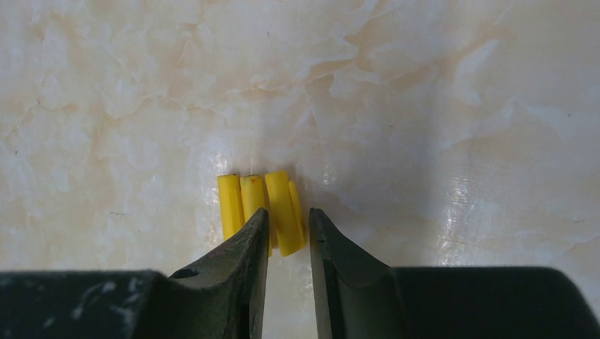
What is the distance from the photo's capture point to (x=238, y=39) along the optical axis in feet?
0.517

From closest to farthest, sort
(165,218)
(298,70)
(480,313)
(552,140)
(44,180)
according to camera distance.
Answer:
(480,313) → (552,140) → (298,70) → (165,218) → (44,180)

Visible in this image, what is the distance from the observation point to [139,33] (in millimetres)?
178

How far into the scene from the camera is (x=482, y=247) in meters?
0.130

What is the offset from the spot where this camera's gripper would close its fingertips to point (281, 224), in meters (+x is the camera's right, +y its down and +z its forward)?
(-0.005, 0.005, 0.000)

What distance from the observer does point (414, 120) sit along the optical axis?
5.28 inches

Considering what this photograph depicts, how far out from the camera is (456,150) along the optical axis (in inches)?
5.11

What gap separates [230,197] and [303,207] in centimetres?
3.8

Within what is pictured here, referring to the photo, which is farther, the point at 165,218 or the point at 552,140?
the point at 165,218

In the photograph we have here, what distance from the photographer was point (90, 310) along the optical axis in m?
0.031

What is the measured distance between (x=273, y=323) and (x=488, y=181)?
12.9 centimetres

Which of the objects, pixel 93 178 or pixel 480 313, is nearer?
pixel 480 313

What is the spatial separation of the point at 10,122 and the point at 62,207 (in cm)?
7.7

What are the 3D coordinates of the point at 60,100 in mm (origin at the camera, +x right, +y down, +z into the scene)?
(-162, -48, 205)

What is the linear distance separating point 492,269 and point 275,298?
146mm

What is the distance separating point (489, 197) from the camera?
0.128 metres

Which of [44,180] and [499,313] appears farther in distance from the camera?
[44,180]

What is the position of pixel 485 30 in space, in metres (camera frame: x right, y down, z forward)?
(0.075, -0.057, 0.122)

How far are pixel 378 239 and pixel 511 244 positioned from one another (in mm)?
54

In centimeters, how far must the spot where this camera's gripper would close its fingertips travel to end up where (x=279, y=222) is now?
0.8

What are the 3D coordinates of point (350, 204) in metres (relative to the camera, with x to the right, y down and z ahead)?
(0.024, 0.016, 0.147)

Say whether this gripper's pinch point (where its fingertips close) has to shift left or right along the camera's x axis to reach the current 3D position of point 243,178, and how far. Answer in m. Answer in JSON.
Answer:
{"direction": "left", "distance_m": 0.025}

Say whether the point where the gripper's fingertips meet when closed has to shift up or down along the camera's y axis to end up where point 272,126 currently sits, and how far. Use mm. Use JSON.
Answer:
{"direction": "up", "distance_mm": 43}

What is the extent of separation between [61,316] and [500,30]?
0.155 meters

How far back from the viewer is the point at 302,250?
0.516 feet

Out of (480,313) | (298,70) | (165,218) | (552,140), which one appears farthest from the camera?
(165,218)

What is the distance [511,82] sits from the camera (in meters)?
0.121
